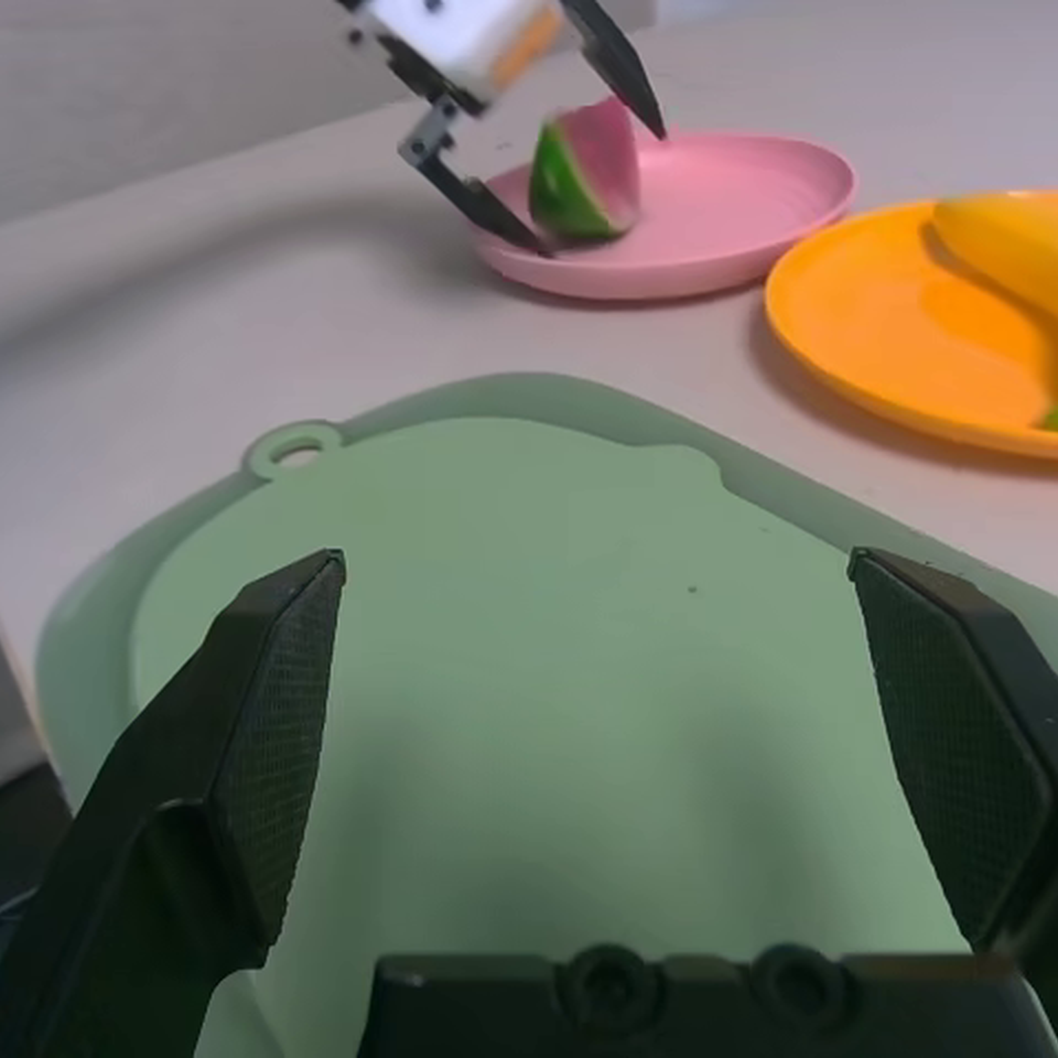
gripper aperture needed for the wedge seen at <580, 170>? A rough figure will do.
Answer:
Roughly 56 mm
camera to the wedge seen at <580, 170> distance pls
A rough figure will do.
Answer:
Roughly 403 mm
